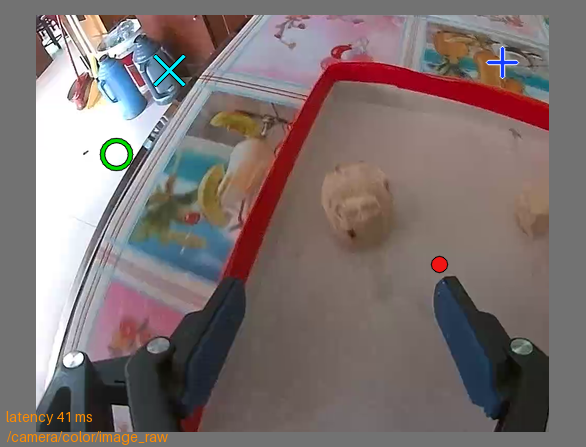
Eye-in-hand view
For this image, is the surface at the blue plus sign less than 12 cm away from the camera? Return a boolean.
false
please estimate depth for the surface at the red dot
14.1 cm
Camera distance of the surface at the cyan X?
128.4 cm
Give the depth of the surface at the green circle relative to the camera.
131.5 cm
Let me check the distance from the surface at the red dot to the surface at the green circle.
151.5 cm
